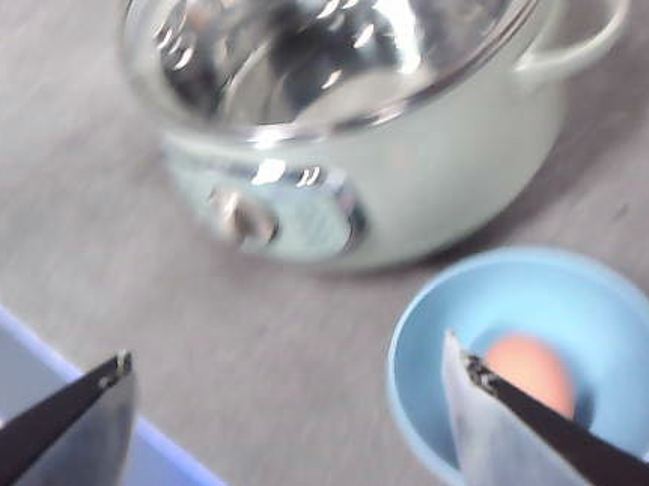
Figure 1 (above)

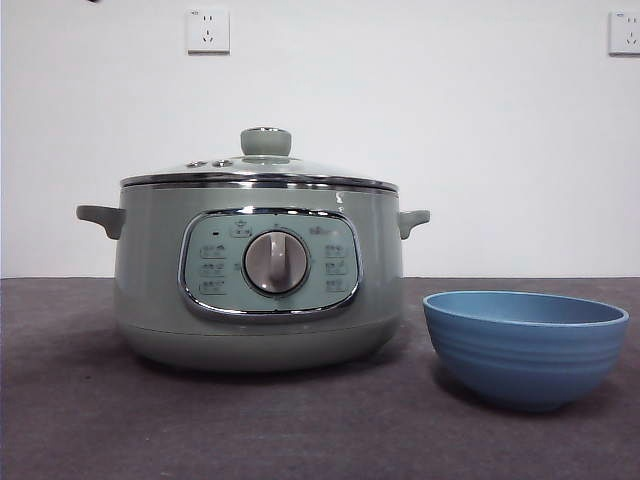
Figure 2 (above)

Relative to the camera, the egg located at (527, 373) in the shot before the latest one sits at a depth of 31.9 cm.
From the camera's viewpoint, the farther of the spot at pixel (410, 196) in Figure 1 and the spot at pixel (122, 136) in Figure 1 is the spot at pixel (122, 136) in Figure 1.
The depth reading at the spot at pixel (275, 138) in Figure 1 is 31.7 cm.
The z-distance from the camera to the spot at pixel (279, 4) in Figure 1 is 44.4 cm.
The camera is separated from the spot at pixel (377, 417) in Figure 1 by 36.7 cm.
